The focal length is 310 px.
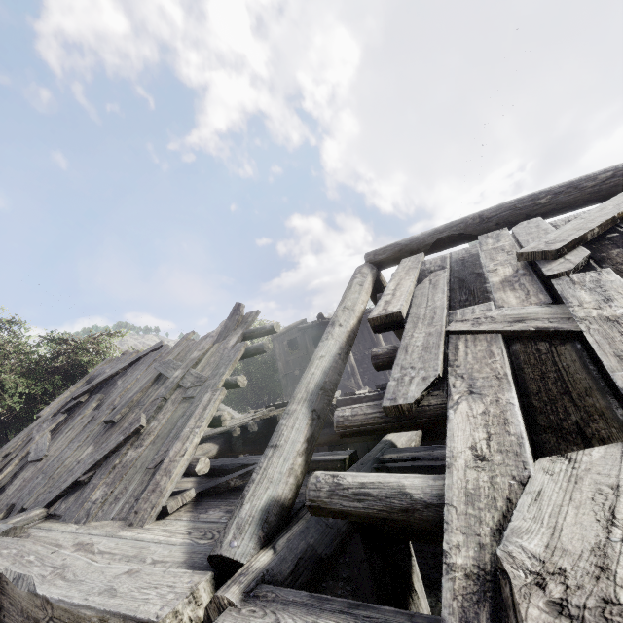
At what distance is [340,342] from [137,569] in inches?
113

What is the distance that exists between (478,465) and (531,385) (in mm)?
650

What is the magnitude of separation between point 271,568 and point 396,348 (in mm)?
1877

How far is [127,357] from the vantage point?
9.46 meters

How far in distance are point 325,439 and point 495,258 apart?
6.51 m

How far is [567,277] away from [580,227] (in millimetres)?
1065

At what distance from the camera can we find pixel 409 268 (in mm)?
4656

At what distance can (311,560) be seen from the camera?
2.15 metres

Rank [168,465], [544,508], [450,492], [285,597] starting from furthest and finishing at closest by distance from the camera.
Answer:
[168,465] > [285,597] > [450,492] > [544,508]

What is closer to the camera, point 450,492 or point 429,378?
point 450,492

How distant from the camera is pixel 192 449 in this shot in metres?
4.18

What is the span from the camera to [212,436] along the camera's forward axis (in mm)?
8445

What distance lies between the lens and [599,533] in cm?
96

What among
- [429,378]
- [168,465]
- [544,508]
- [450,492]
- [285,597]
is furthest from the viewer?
[168,465]

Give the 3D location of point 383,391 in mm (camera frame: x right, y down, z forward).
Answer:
(2390, 2683, 10406)

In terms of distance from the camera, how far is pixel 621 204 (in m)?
3.24

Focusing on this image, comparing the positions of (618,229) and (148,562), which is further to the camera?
(618,229)

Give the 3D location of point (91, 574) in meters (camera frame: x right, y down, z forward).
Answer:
(-1.80, 2.14, 2.54)

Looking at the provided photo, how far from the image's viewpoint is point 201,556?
2498 mm

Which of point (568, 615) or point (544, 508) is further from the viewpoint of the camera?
point (544, 508)

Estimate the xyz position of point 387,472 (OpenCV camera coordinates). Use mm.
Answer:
(818, 1724, 3334)

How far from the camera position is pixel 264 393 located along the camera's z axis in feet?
82.7

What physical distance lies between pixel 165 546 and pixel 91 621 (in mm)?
830
